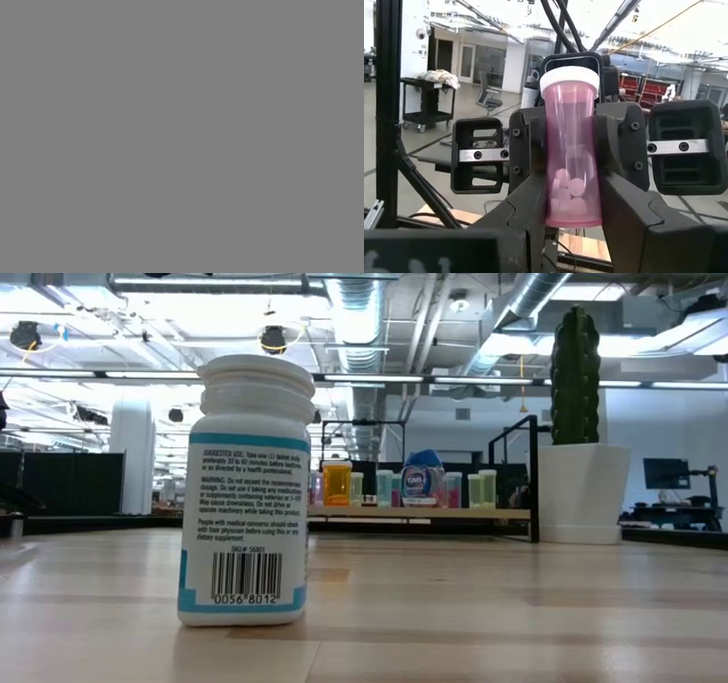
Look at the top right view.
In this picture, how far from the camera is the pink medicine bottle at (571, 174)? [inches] About 3.9in.
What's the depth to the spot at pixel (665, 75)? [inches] About 204.5in.
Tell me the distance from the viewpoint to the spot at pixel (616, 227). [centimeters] About 8.2cm.
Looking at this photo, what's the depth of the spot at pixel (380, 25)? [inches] About 18.2in.
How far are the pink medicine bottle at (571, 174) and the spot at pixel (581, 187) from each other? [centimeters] About 0.6cm.
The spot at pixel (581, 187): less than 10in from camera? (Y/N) Y.
